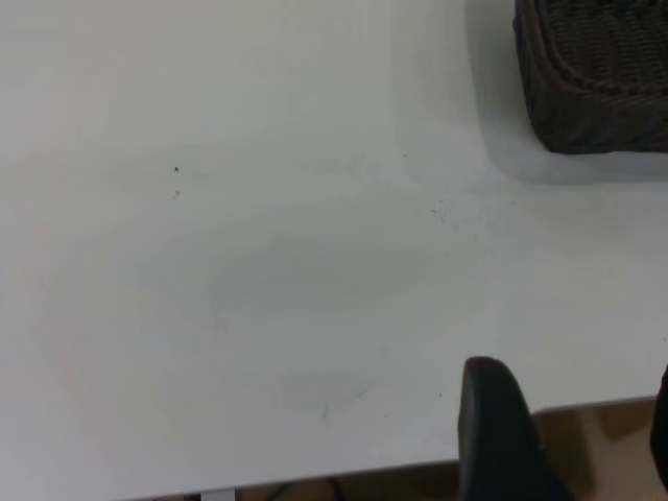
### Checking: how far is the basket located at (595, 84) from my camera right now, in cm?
Measured from the camera, the basket located at (595, 84) is 39 centimeters away.

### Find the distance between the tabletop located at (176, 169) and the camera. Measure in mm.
The range from the camera to the tabletop located at (176, 169) is 482 millimeters.

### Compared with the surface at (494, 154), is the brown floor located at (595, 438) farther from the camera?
No

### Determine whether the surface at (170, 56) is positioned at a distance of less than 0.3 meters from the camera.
No

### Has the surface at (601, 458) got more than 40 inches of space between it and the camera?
No

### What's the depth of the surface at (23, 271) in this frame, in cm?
Measured from the camera, the surface at (23, 271) is 45 centimeters away.

